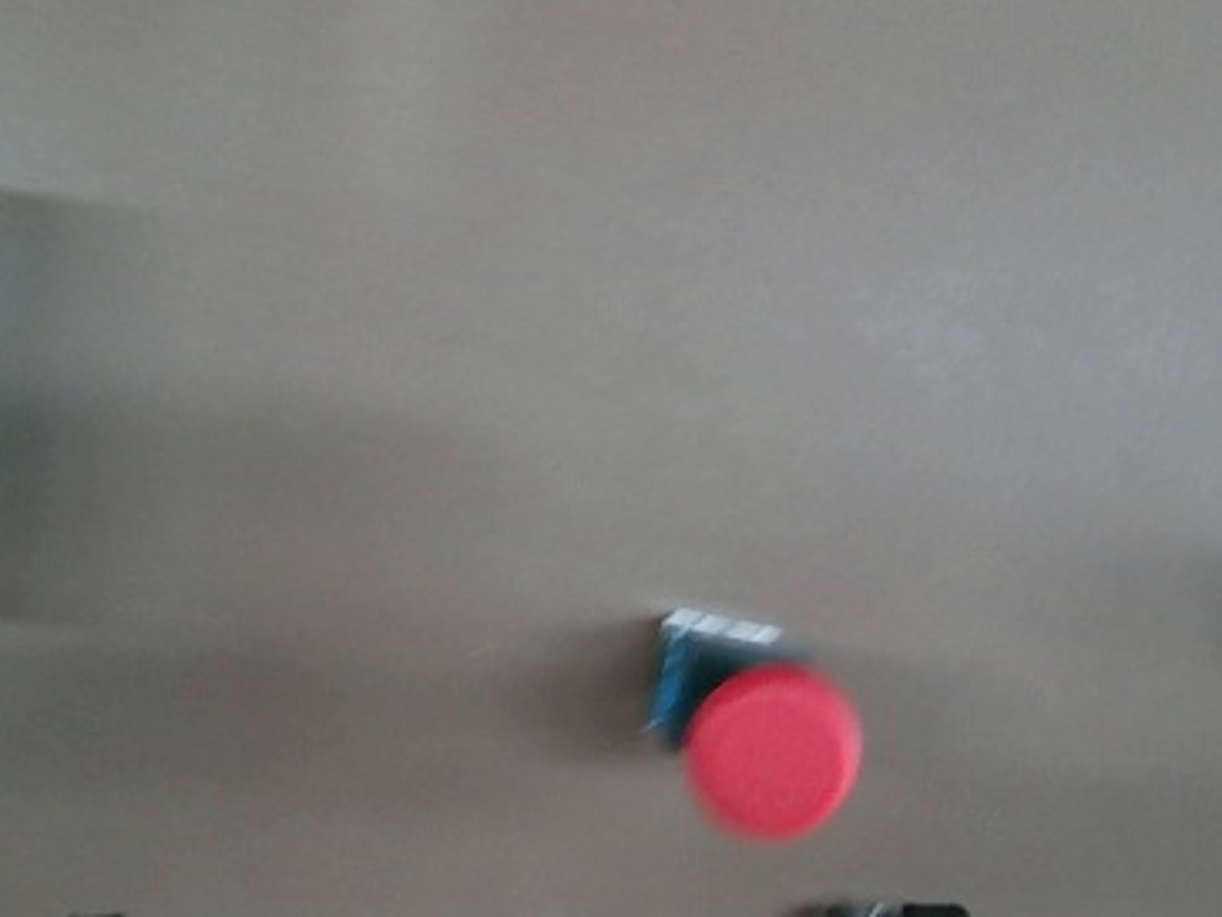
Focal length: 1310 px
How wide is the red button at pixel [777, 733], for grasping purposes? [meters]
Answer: 0.04m wide.
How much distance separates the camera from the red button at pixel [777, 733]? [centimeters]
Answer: Approximately 30cm.
